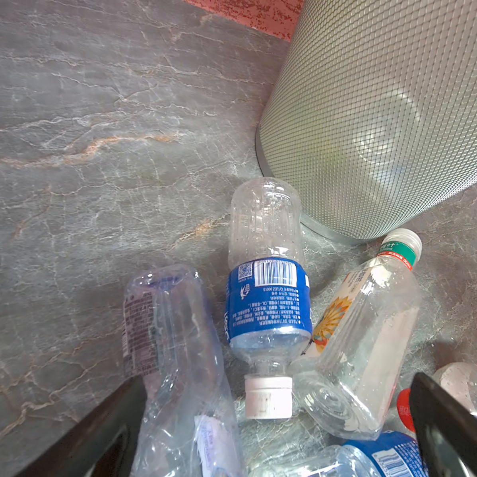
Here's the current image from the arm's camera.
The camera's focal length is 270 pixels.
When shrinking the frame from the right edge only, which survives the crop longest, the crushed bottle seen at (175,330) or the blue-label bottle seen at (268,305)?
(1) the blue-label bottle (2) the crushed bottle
2
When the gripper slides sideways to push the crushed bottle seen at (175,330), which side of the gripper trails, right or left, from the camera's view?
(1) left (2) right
2
